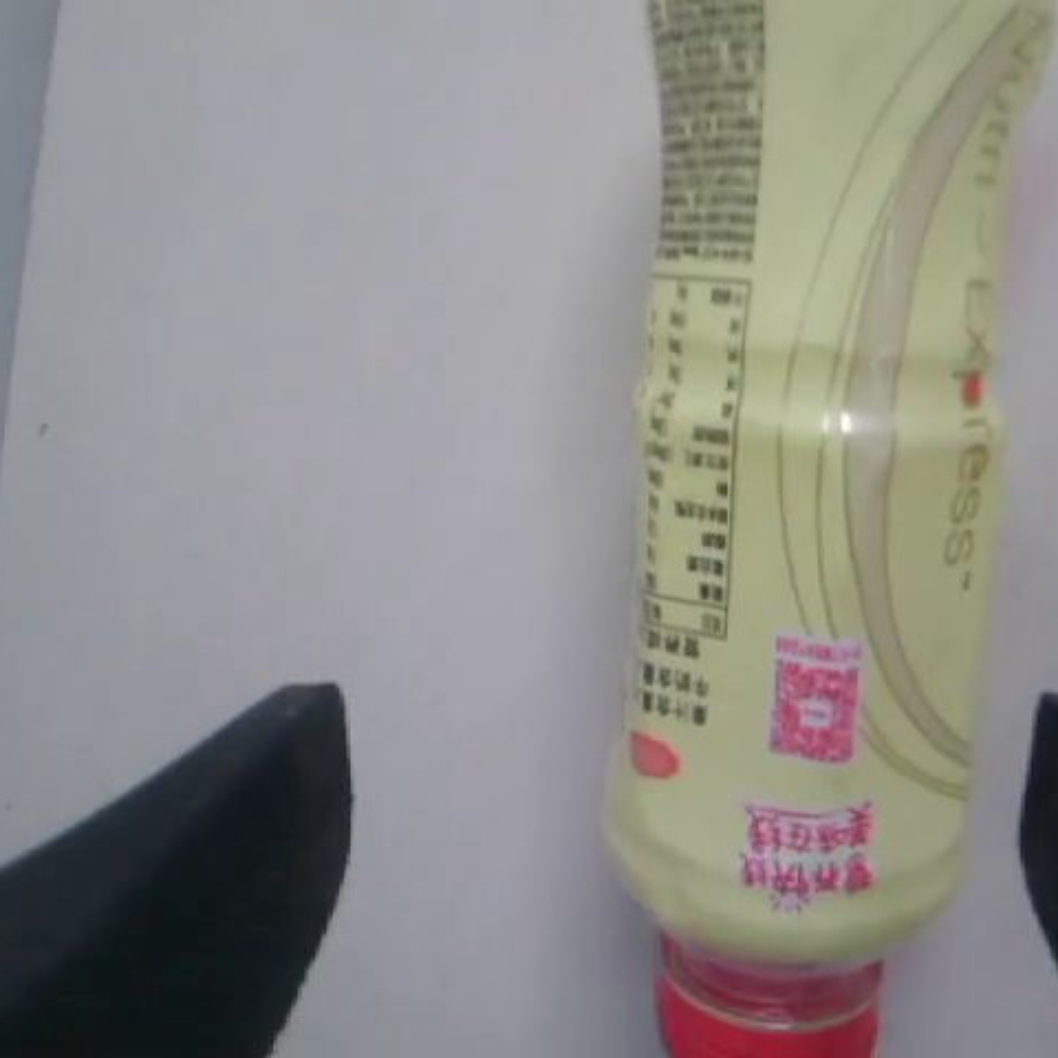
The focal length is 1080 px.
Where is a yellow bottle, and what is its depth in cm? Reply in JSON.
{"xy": [816, 402], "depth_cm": 15.4}
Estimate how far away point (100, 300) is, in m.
0.271
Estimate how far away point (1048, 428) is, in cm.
20.0
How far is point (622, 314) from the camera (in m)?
0.225
